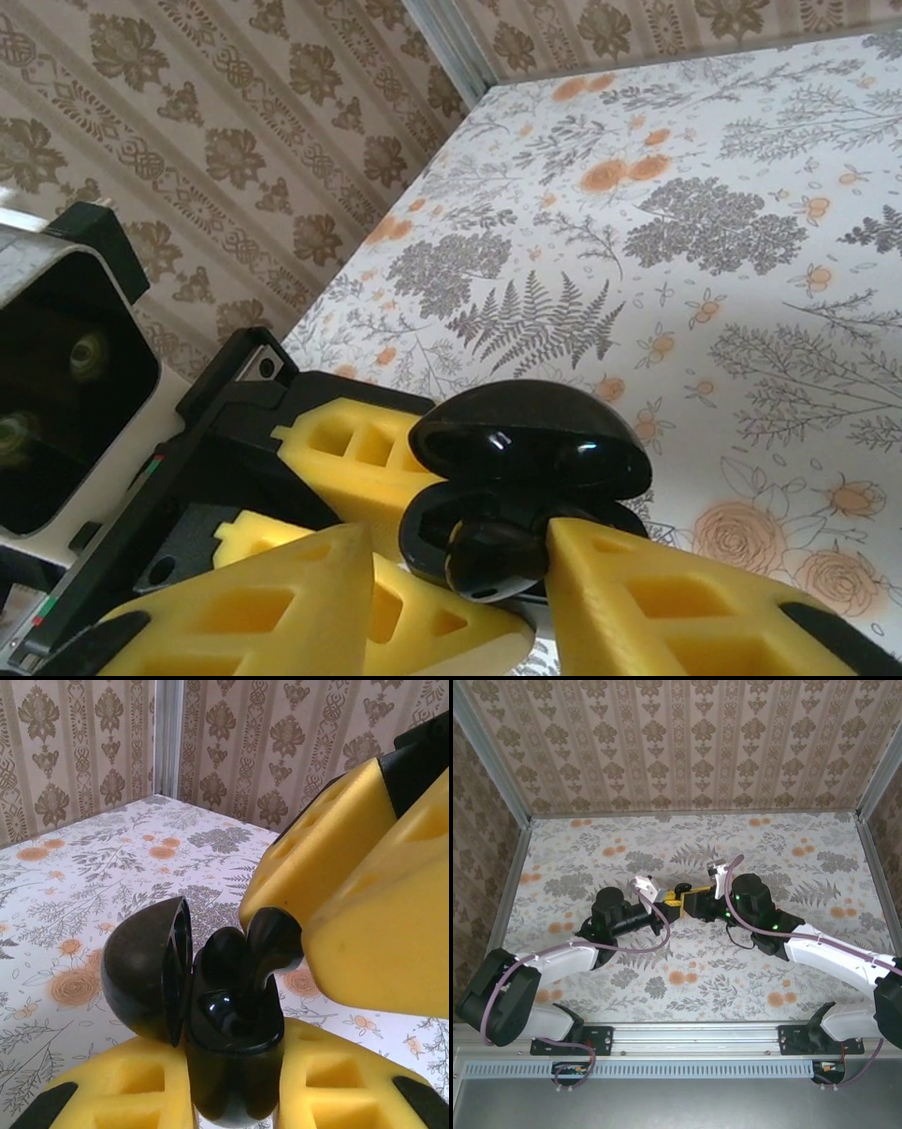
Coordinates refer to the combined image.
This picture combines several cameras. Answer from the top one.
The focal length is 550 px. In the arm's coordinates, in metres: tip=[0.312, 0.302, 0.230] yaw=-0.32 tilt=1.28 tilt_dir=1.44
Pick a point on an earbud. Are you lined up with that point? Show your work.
Earbud: pixel (498, 555)
Spot straight below the gripper: (461, 547)
Gap right in the picture ≈ 0.006 m
Gap up in the picture ≈ -0.003 m
Picture right, in the arm's axes = (cos(yaw), sin(yaw)) = (cos(-0.32), sin(-0.32)) = (0.949, -0.315)
Picture up, in the arm's axes = (-sin(yaw), cos(yaw)) = (0.315, 0.949)
Move = gap right × picture right + gap up × picture up = 0.006 × (0.949, -0.315) + (-0.003) × (0.315, 0.949) = (0.005, -0.005) m
Goal = tip + move = (0.312, 0.302) + (0.005, -0.005) = (0.317, 0.297) m
Length of the move = √(0.005² + (-0.005)²) = 0.007 m
Lined up (within 0.02 m)? 0.007 < 0.02, so yes
